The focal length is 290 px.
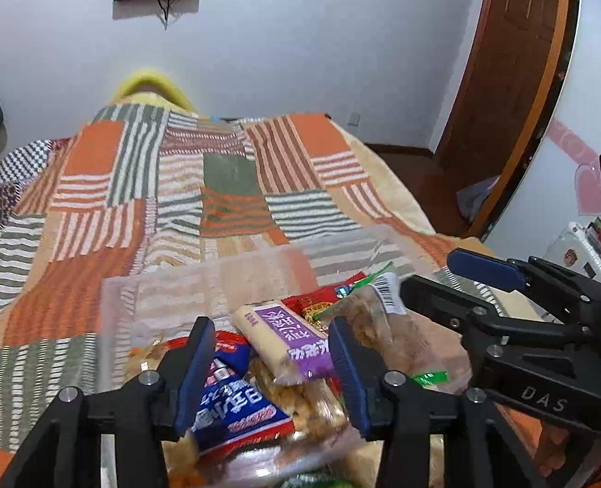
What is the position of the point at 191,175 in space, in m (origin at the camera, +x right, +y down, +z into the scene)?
(-0.188, -0.120, 0.459)

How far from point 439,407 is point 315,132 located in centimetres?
66.0

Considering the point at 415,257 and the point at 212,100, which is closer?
the point at 415,257

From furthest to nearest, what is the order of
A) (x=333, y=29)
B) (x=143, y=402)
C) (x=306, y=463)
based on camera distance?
(x=333, y=29) → (x=306, y=463) → (x=143, y=402)

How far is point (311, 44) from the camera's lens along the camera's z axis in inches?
50.41

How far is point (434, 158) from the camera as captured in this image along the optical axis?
7.084 ft

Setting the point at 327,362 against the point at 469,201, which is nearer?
the point at 327,362

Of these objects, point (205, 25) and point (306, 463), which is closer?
point (306, 463)

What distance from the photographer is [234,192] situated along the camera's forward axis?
18.90 inches

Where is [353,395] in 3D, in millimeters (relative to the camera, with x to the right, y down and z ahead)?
(17, 45, 76)

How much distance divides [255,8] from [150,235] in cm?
132.7

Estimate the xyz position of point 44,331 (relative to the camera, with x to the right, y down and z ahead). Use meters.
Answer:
(-0.256, 0.089, 0.190)

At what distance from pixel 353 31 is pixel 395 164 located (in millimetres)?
1003

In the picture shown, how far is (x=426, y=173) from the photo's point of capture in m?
1.99

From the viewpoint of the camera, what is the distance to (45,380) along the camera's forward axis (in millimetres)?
154

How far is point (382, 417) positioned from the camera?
0.211 ft

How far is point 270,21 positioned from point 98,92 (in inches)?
36.82

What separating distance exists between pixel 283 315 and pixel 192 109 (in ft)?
4.77

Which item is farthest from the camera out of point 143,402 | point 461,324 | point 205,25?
point 205,25

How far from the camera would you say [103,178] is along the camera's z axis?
0.44 m

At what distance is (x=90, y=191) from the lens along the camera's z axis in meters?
0.42

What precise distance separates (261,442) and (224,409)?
0.105 feet

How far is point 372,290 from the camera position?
0.20 metres
